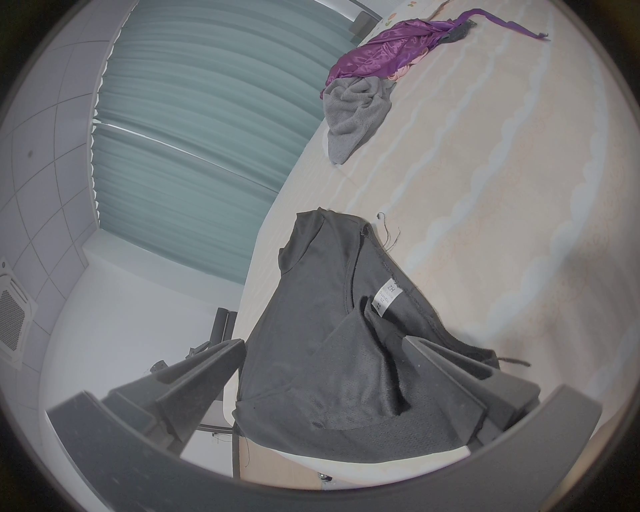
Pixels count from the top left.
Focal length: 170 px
1. How far does the surface at x=228, y=111 lie from the point of view of this shot? [mm] Reply in plain English.
Looking through the camera, the surface at x=228, y=111 is about 1082 millimetres away.
2. camera to the surface at x=272, y=347 distance pls
[mm] Reply in plain English.
The distance between the camera and the surface at x=272, y=347 comes out to 313 millimetres.
3. Between the surface at x=278, y=169 and the surface at x=364, y=413, which is further from where the shot was taken? Reply in plain English.
Comparing how far the surface at x=364, y=413 and the surface at x=278, y=169 are from the camera, the farther is the surface at x=278, y=169.
4. What distance separates the surface at x=345, y=260 from the camera? [mm] Reply in plain English.
The surface at x=345, y=260 sits 211 millimetres from the camera.
5. At what distance from the camera does the surface at x=335, y=258 appear? [mm] Reply in plain English.
The surface at x=335, y=258 appears at a camera distance of 236 millimetres.
6. Find the depth of the surface at x=210, y=261. [mm] Reply in plain English.
In camera coordinates, the surface at x=210, y=261 has a depth of 2250 millimetres.
7. distance from the surface at x=278, y=169 to the surface at x=272, y=347? [mm] Reply in plain English.
From the surface at x=278, y=169 to the surface at x=272, y=347 it is 1589 millimetres.
